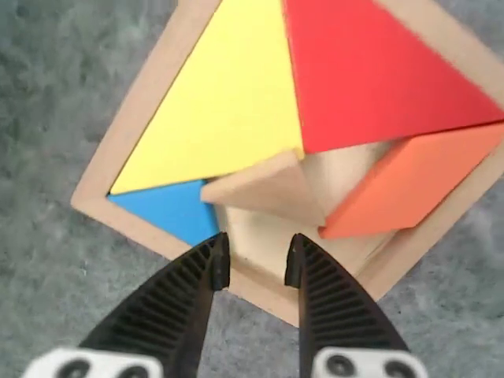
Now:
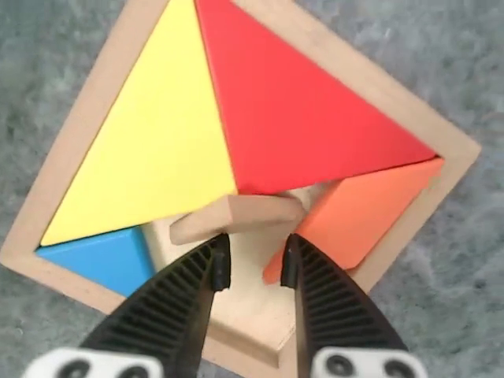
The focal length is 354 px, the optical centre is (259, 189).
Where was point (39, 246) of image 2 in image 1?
[109, 193]
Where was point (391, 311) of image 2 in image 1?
[442, 272]
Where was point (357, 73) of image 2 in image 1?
[437, 26]
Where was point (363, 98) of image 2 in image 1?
[441, 53]
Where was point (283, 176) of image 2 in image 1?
[350, 133]
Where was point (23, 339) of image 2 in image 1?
[86, 279]
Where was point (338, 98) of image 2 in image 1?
[415, 52]
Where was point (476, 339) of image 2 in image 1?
out of view
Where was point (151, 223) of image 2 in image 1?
[214, 175]
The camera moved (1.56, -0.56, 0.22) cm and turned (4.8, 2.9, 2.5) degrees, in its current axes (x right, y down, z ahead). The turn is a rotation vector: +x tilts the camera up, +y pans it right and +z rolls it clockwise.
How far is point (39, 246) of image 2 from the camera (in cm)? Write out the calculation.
Same point in image 1: (109, 193)
Lens distortion: small
Corrected for the turn = (109, 193) rotated by (-4.8, -2.9, -2.5) degrees = (87, 230)
Shift in x = 87 − 39 = 48 px
Pixels from centre = 87 − 259 = -172 px
Depth = (focal length × move right − pixels from centre × move ahead) ÷ shift = (354 × 1.56 − (-172) × 0.22) ÷ 48 = (552.24 − (-37.84)) ÷ 48 = 590.08 ÷ 48 = 12.3 cm
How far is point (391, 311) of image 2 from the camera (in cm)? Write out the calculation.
Same point in image 1: (442, 272)
Lens distortion: small
Corrected for the turn = (442, 272) rotated by (-4.8, -2.9, -2.5) degrees = (428, 294)
Shift in x = 428 − 391 = 37 px
Pixels from centre = 428 − 259 = 169 px
Depth = (focal length × move right − pixels from centre × move ahead) ÷ shift = (354 × 1.56 − 169 × 0.22) ÷ 37 = (552.24 − 37.18) ÷ 37 = 515.06 ÷ 37 = 13.9 cm
